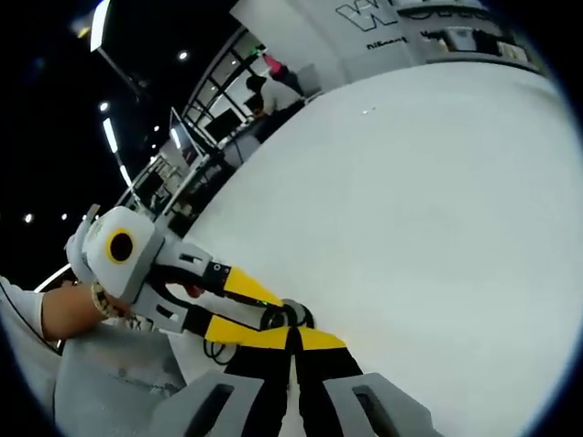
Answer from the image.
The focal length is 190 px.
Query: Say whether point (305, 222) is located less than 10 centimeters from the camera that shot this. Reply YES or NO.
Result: NO.
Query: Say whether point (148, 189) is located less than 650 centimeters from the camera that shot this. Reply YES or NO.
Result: YES.
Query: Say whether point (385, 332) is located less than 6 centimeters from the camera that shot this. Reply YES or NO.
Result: NO.
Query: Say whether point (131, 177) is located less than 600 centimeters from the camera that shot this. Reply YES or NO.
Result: YES.
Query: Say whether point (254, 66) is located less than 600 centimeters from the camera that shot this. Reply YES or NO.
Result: YES.
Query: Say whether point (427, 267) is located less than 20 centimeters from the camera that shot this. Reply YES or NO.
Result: YES.
